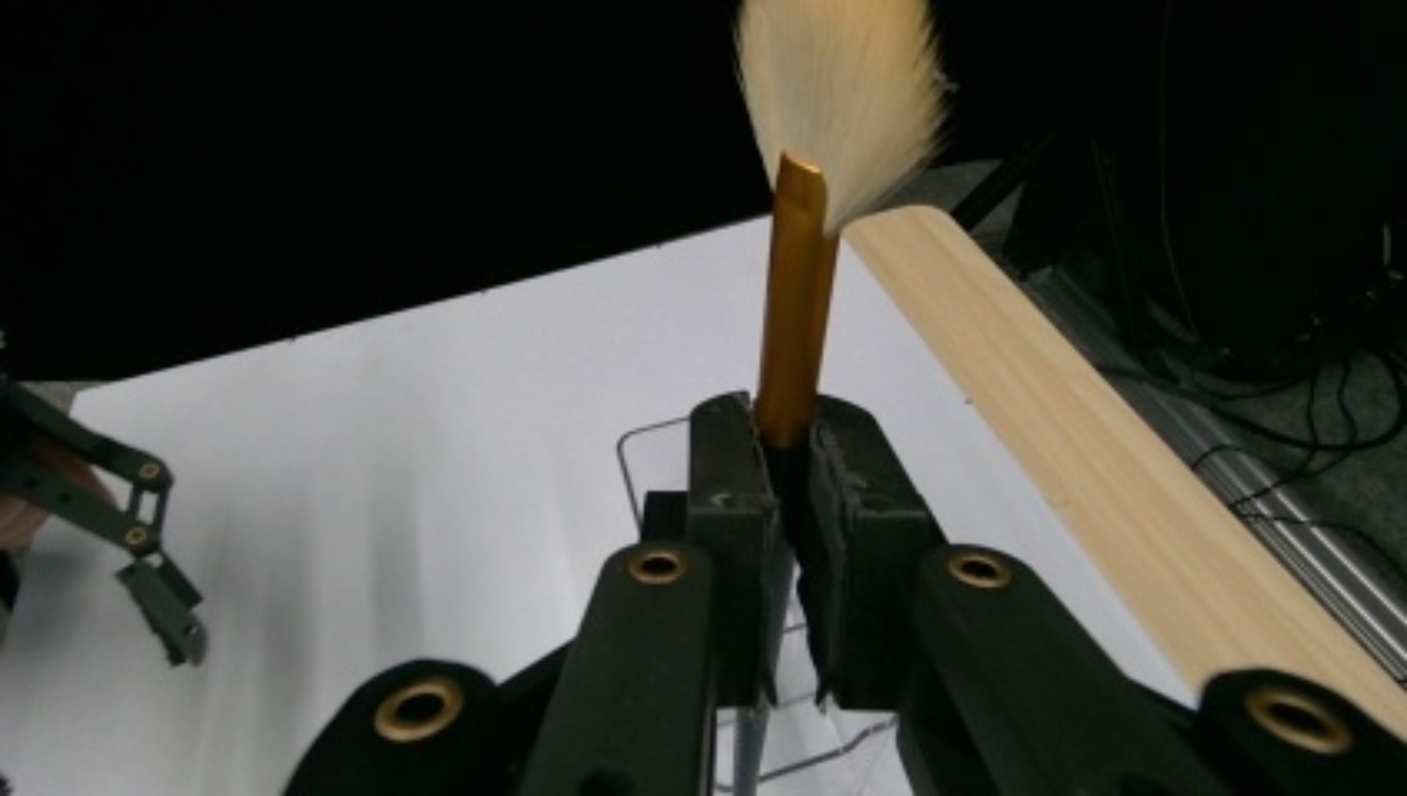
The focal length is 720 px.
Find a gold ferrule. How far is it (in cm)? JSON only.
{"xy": [804, 253], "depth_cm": 8.6}
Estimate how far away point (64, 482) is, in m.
0.24
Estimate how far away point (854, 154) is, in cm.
8.2
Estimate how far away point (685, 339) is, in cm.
45.5
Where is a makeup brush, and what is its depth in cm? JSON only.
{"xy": [837, 58], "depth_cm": 8.1}
